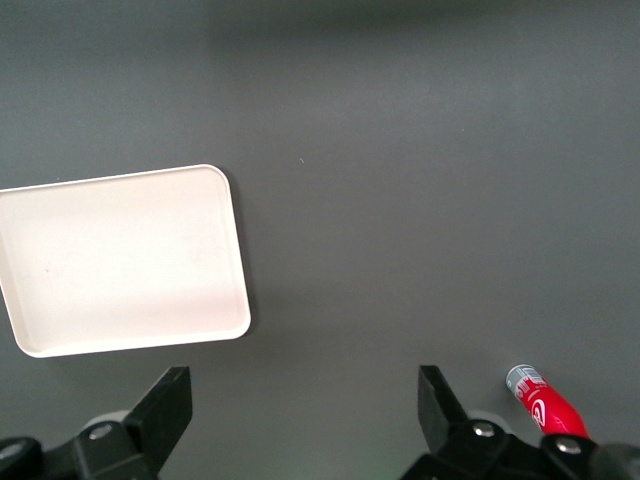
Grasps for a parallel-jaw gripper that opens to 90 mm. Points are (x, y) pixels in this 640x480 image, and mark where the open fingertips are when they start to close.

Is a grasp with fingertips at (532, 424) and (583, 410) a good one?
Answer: Yes

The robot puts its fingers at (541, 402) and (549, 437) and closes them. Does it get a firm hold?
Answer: Yes

